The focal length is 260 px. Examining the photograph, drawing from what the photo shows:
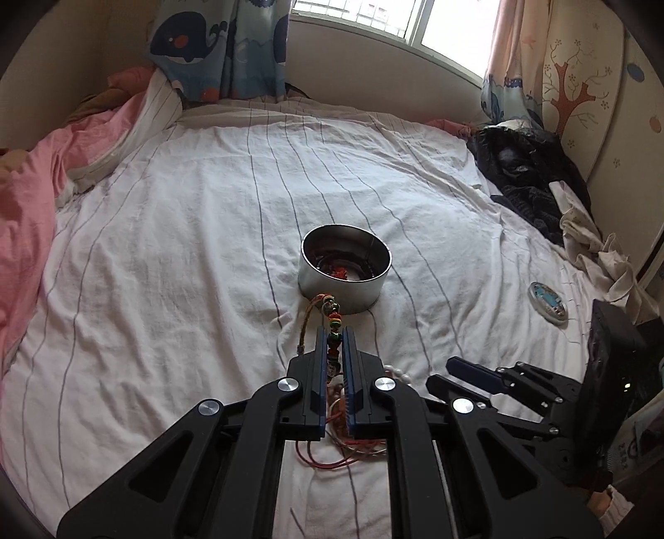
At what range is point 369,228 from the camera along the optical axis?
37.9cm

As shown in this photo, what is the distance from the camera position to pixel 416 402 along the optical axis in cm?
6.8

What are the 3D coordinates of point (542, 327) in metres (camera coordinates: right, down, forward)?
(0.322, 0.086, 0.282)

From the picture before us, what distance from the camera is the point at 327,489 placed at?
126 millimetres

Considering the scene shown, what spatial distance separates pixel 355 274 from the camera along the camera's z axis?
0.989 feet

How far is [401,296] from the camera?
0.947 feet

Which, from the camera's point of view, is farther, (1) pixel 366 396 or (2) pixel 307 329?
(2) pixel 307 329

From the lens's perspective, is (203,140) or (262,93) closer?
(203,140)

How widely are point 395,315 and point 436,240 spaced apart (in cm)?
18.0

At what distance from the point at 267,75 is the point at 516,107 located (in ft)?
3.65

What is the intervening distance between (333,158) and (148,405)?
1.976 ft

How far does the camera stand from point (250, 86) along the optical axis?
2.346ft

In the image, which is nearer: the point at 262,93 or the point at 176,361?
the point at 176,361

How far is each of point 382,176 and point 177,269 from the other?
1.593 ft

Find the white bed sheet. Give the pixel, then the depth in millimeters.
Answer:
[186, 249], 254 millimeters

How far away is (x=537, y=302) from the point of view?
0.32 metres

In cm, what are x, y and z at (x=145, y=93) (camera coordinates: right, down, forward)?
(-47.5, -45.8, 40.8)

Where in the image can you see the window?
(374, 20)

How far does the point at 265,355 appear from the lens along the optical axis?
7.97 inches
